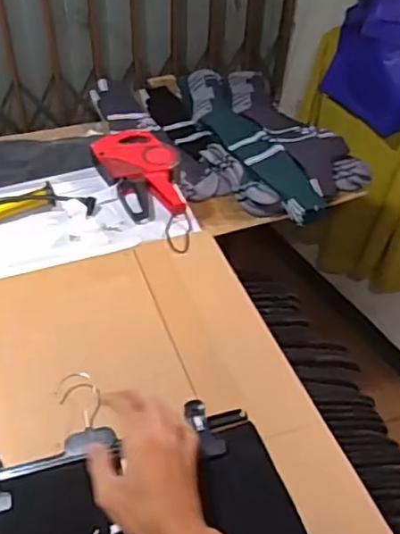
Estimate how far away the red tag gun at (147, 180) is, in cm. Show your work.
Opposite edges: (109, 134), (187, 251)
Actual span ≈ 24.0 cm
Span in the image = √((187 − 109)² + (251 − 134)²) = 141 px
Focal length ≈ 580 px
Distance = focal length × actual span ÷ span in the image = 580 × 24.0 ÷ 141 = 98.7 cm
